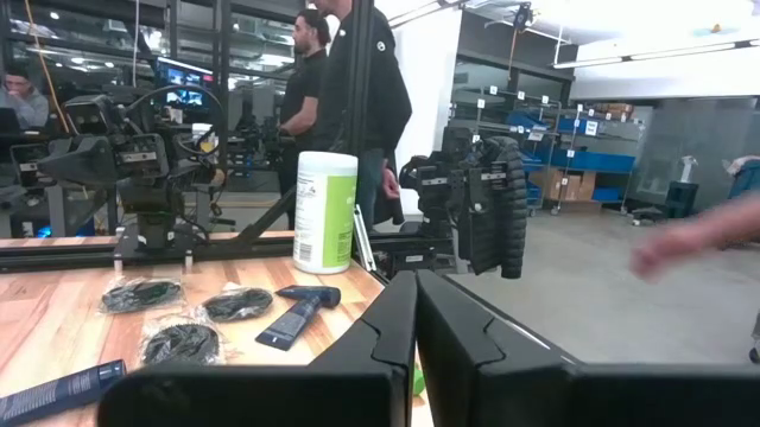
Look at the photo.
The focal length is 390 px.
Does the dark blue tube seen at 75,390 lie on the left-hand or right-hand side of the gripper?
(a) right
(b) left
(b)
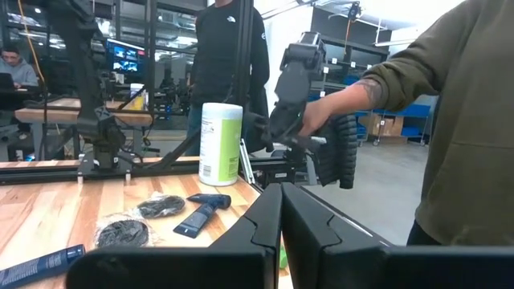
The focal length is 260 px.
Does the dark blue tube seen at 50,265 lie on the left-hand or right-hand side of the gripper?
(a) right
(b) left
(b)
